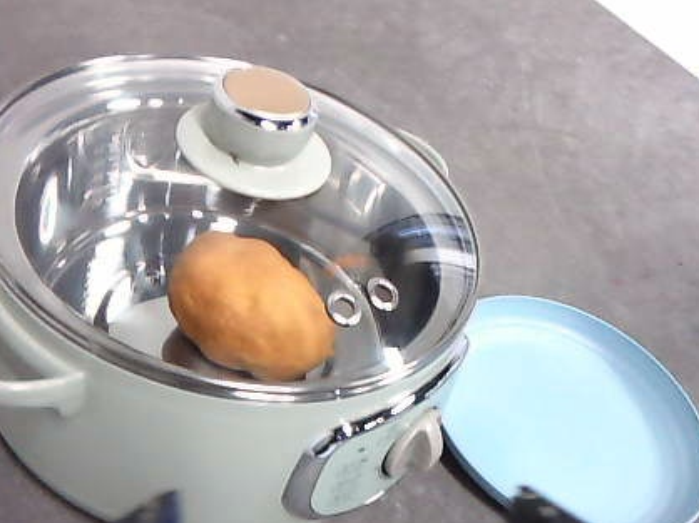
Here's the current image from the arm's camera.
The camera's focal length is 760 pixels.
My fingers vs the potato at 248,304: how far apart, left to right (metres)? Use a full sentence.
Answer: The sideways correction needed to align the end effector with the potato at 248,304 is 0.05 metres left.
How far in front of the end effector tip, along its axis, is the potato at 248,304 (metres)? Use a full sentence.
Answer: In the pointing direction, the distance still to close between the jaws and the potato at 248,304 is 0.24 metres.
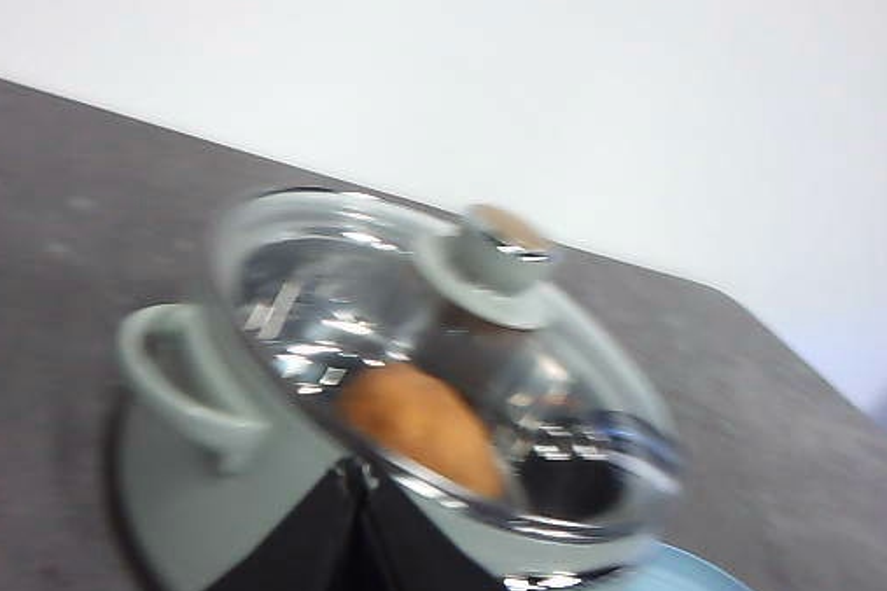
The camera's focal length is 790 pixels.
My fingers vs the orange-brown potato: how far apart, left to right (metres)? Use a full sentence.
Answer: The sideways correction needed to align the end effector with the orange-brown potato is 0.03 metres right.
How far in front of the end effector tip, along its axis, is the orange-brown potato (metres)? Use a full sentence.
Answer: In the pointing direction, the distance still to close between the jaws and the orange-brown potato is 0.21 metres.
